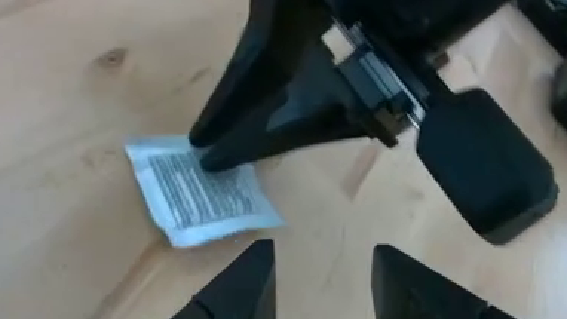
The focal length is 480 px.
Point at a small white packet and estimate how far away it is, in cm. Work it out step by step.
Location: (208, 205)
Endpoints: (184, 137), (224, 236)
Size in pixels = sqrt((224 - 184)**2 + (236 - 137)**2) = 107 px
Real size ~ 4.7 cm
Distance = focal length * real size / size in pixels = 480 * 4.7 / 107 = 21.1 cm
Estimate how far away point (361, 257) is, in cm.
23.7
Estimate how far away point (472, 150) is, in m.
0.132
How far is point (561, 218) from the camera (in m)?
0.375
